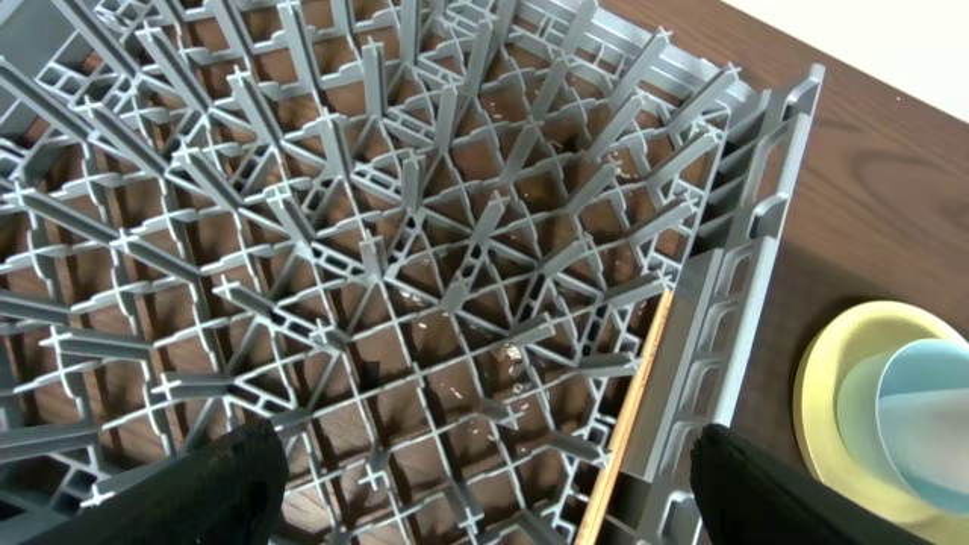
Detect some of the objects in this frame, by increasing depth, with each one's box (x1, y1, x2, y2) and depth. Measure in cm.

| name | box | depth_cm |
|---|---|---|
| wooden chopstick | [574, 291, 672, 545] | 31.4 |
| gray dish rack | [0, 0, 824, 543] | 33.8 |
| light blue cup | [837, 339, 969, 515] | 34.9 |
| yellow plate | [793, 301, 969, 543] | 38.8 |

